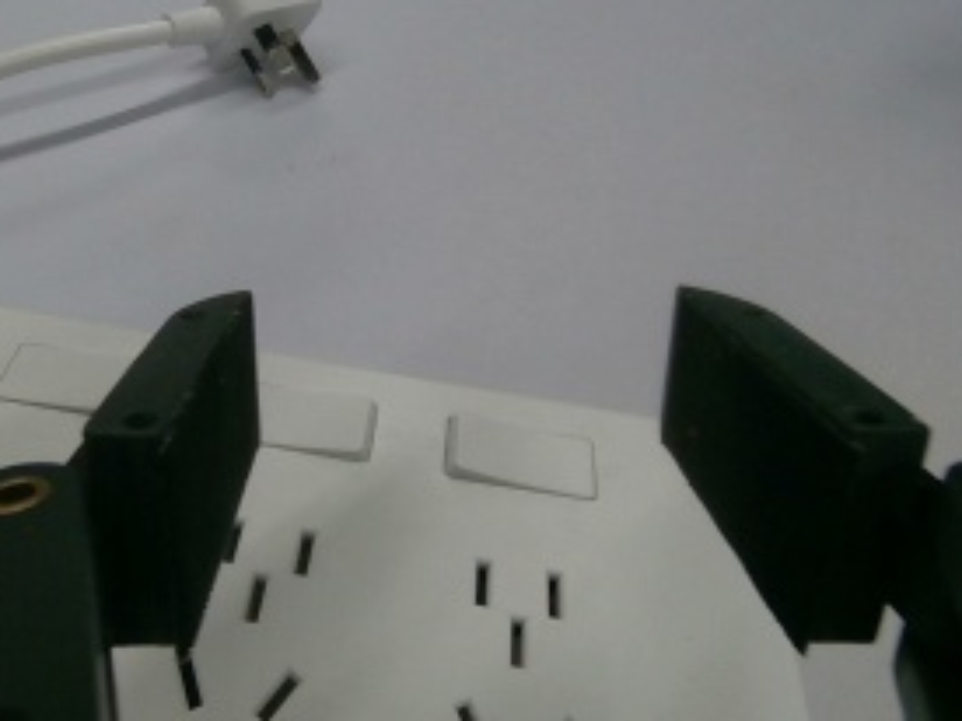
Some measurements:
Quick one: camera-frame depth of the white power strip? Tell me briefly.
Estimated at 13.4 centimeters.
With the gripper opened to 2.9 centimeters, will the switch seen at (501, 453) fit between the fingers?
yep
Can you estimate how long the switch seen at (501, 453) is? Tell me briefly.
It's about 3.0 centimeters long.
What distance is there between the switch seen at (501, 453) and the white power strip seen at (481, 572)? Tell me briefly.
I'd say 2.4 centimeters.
